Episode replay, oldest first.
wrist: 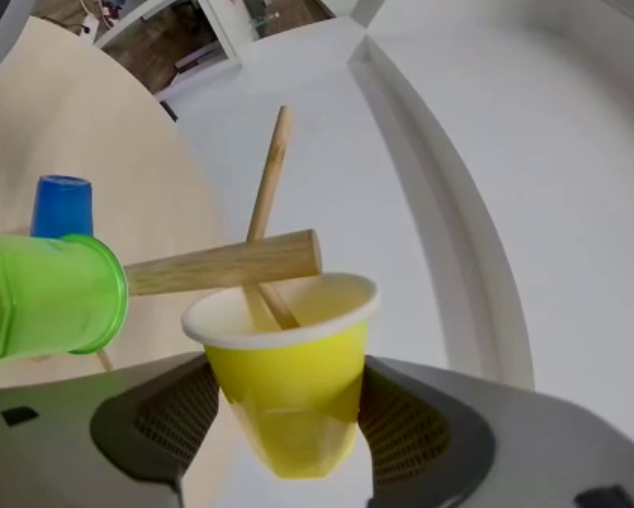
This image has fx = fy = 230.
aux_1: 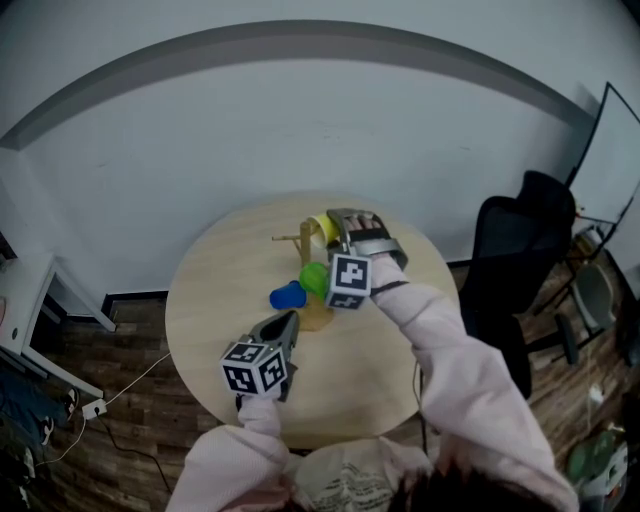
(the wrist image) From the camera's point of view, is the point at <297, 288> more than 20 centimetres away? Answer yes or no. No.
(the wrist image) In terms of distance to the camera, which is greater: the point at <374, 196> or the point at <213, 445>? point at <374, 196>
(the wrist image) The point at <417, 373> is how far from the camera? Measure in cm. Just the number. 8.6
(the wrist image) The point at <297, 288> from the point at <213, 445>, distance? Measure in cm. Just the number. 58.3
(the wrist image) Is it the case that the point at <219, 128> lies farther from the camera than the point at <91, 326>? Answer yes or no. Yes.
